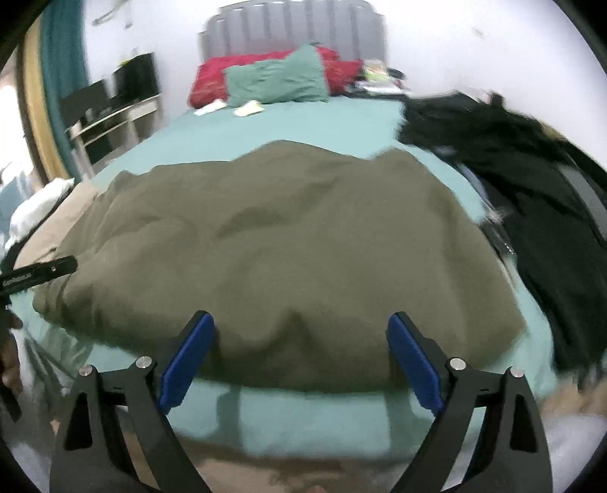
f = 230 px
Question: Depth estimate for point (381,122), please.
Answer: about 68.0 centimetres

Question: Depth estimate for point (274,94), please.
Answer: about 103.9 centimetres

Question: Depth estimate for point (134,414), please.
Answer: about 4.2 centimetres

Question: Depth estimate for point (332,98), please.
Answer: about 107.9 centimetres

Question: Depth estimate for point (197,120), please.
Answer: about 103.3 centimetres

Question: Depth estimate for point (324,58), please.
Answer: about 103.9 centimetres

